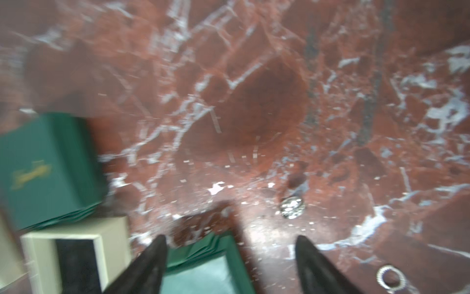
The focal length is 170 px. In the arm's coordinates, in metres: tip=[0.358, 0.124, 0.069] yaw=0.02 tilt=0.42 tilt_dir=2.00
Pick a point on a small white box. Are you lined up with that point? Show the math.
Small white box: at (106, 231)
Going straight down, the gripper lands at: (241, 199)
Gap right in the image ≈ -0.126 m
Gap up in the image ≈ -0.029 m
Image right, in the arm's axes = (cos(yaw), sin(yaw)) = (cos(0.02), sin(0.02)) = (1.000, 0.020)
Image up, in the arm's axes = (-sin(yaw), cos(yaw)) = (-0.020, 1.000)
Move = gap right · image right + gap up · image up = -0.126 · (1.000, 0.020) + (-0.029) · (-0.020, 1.000) = (-0.125, -0.032) m
Goal = tip + move = (0.358, 0.124) + (-0.125, -0.032) = (0.233, 0.092) m
Distance to move = √((-0.125)² + (-0.032)²) = 0.129 m
Lined up (within 0.02 m)? 0.129 ≥ 0.02, so no
